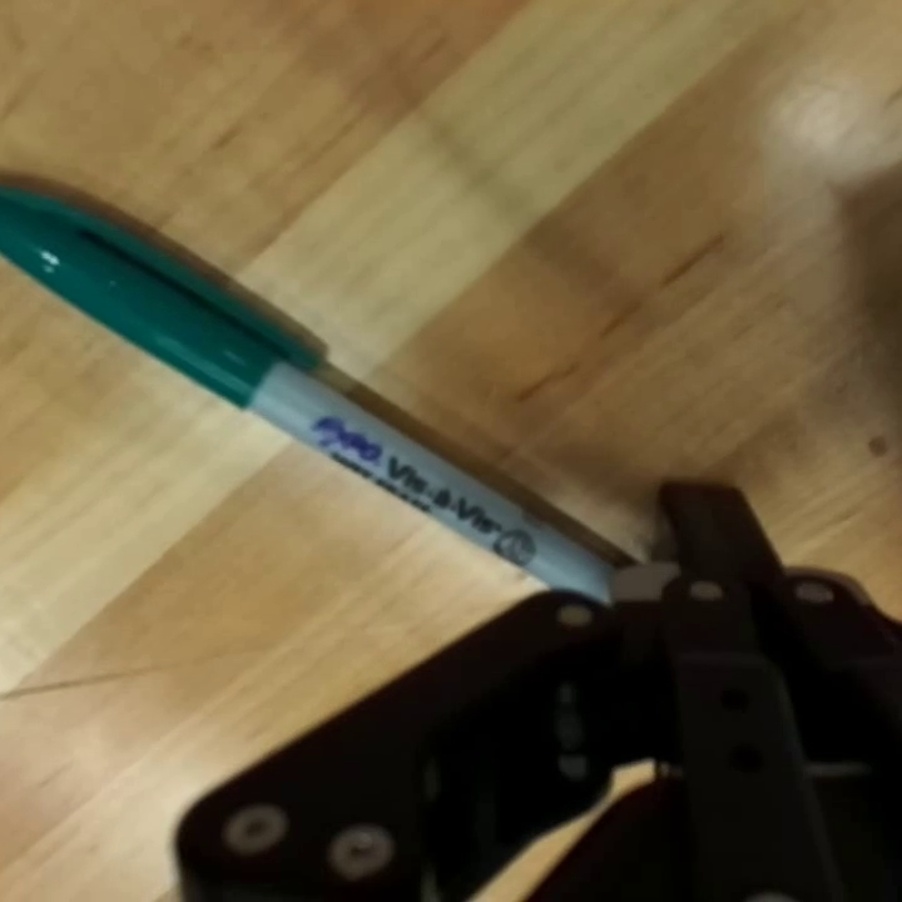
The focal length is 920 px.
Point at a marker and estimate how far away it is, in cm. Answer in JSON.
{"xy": [104, 271], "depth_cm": 14.1}
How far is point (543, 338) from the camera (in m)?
0.16
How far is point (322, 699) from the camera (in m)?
0.18
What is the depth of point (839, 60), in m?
0.14
